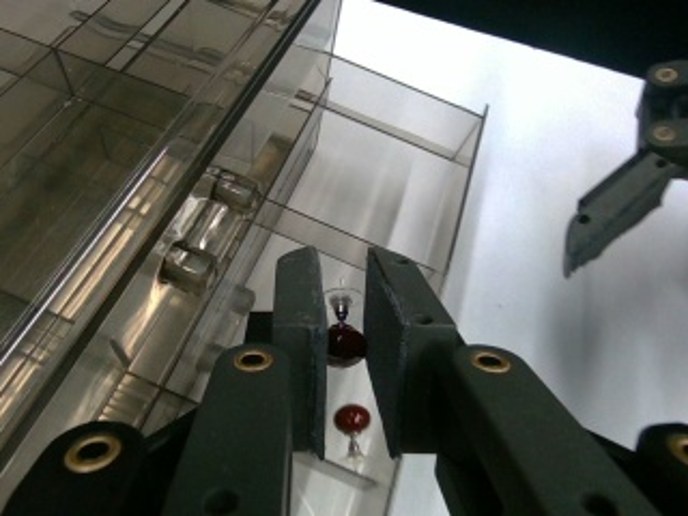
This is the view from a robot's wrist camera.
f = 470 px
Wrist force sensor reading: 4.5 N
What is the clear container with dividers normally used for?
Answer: It is normally used for storing and sorting small items.
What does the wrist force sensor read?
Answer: 4.5 N
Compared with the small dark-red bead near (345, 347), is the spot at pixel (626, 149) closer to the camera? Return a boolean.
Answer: false
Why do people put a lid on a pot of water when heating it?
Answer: A lid traps heat so the water boils sooner.
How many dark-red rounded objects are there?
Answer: Two
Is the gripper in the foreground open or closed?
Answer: It is partly open, with a gap between its fingers.
